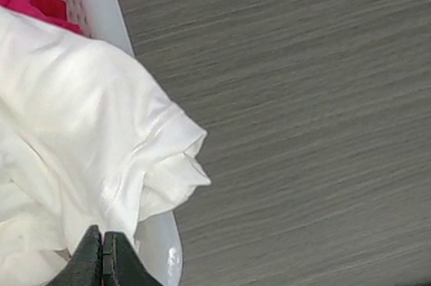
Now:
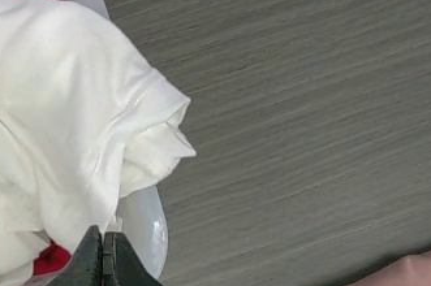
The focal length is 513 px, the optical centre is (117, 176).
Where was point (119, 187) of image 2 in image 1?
[138, 211]
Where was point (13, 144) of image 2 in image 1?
[42, 168]
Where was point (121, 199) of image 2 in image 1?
[140, 222]
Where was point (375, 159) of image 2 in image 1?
[384, 194]
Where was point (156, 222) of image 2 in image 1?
[172, 246]
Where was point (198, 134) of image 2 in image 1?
[214, 165]
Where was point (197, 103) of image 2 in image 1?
[213, 136]
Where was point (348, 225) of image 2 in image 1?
[356, 257]
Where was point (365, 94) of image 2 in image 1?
[374, 132]
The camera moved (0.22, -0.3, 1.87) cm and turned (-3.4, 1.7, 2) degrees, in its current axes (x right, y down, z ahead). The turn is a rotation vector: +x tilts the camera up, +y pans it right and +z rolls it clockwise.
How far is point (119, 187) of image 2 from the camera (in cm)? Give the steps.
In image 1: (138, 211)
Lens distortion: small
Corrected for the turn = (138, 211) rotated by (3.4, -1.7, -2) degrees = (123, 180)
Disparity in y = 180 - 187 = -7 px, too small to triangulate
Depth ≈ 21.7 cm
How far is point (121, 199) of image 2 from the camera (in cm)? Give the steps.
In image 1: (140, 222)
Lens distortion: small
Corrected for the turn = (140, 222) rotated by (3.4, -1.7, -2) degrees = (126, 191)
Disparity in y = 191 - 199 = -8 px, too small to triangulate
Depth ≈ 23.8 cm
